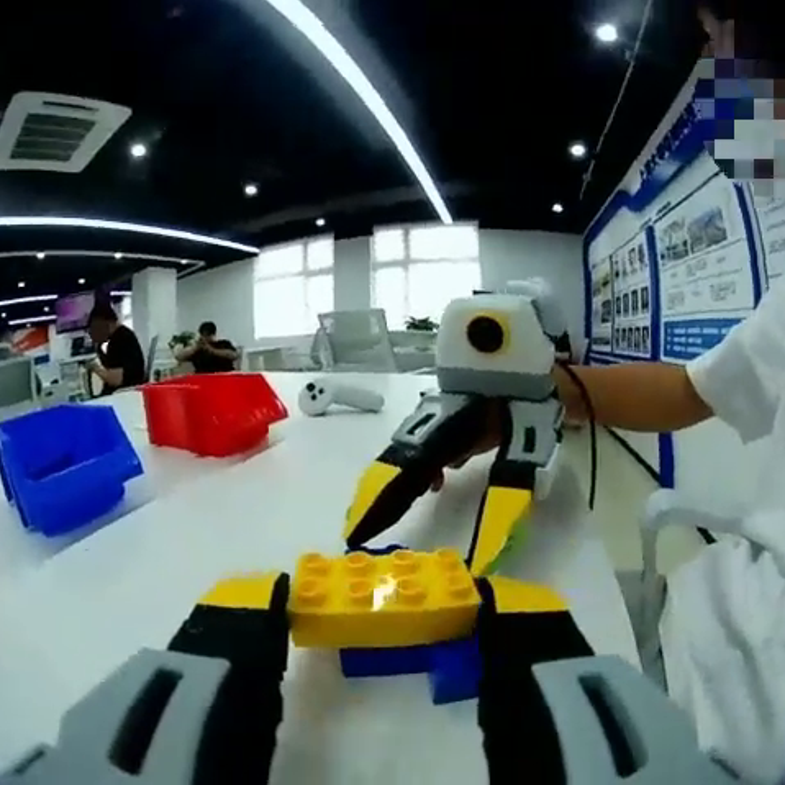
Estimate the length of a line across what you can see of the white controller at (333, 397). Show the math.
Real size: about 13.0 cm
Endpoints: (299, 397), (382, 397)
Apparent size = 382 - 299 = 83 px
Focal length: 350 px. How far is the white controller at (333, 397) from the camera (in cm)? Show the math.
Depth = focal length * real size / apparent size = 350 * 13.0 / 83 = 54.8 cm
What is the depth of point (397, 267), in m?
4.720
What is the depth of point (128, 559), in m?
0.162
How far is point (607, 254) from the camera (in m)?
2.801
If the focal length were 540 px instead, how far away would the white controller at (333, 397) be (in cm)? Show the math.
Depth = focal length * real size / apparent size = 540 * 13.0 / 83 = 84.6 cm
